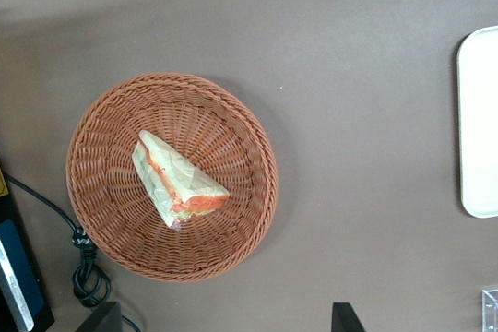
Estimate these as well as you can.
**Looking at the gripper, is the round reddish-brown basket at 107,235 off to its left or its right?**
Left.

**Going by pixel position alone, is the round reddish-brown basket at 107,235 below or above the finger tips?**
Above.

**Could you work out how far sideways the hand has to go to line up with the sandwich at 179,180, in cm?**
Left by 8.0 cm.

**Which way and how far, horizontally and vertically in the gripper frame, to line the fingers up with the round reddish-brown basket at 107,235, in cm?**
Left by 20.4 cm, then down by 6.8 cm.

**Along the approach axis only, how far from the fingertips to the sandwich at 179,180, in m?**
~0.283 m.

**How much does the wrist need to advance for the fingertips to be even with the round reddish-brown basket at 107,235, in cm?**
~35.5 cm.

